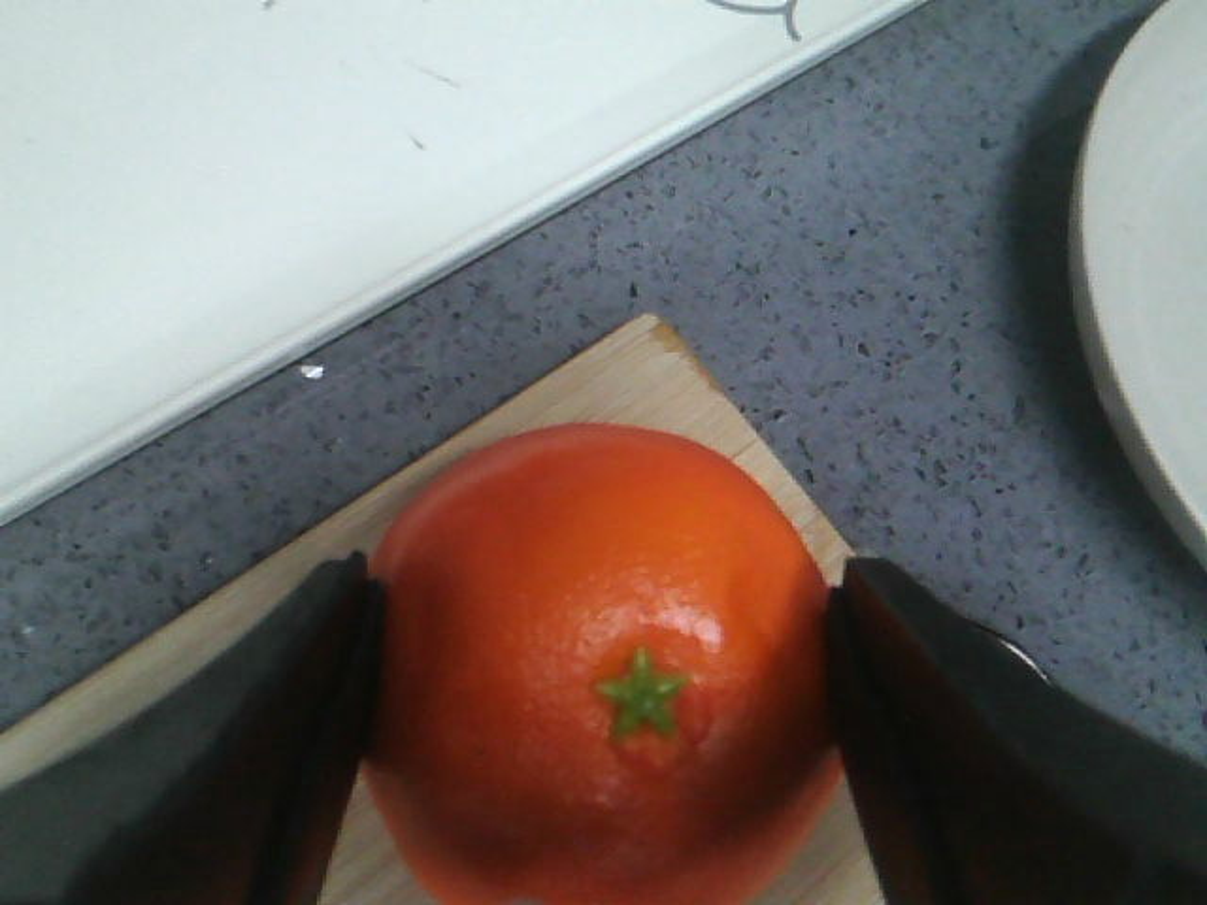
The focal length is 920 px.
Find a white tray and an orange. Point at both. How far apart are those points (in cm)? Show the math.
White tray: pixel (248, 170), depth ~ 19.7 cm
Orange: pixel (604, 660), depth ~ 10.2 cm
Offset in the image plane ~ 10.9 cm
Depth offset = 19.7 - 10.2 = 9.5 cm
Distance = sqrt(offset in the image plane**2 + depth offset**2) = sqrt(10.9**2 + 9.5**2) = 14.5 cm
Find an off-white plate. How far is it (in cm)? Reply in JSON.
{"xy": [1151, 283], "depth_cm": 21.4}
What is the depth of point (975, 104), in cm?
23.1
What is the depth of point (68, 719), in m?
0.146
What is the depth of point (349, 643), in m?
0.109
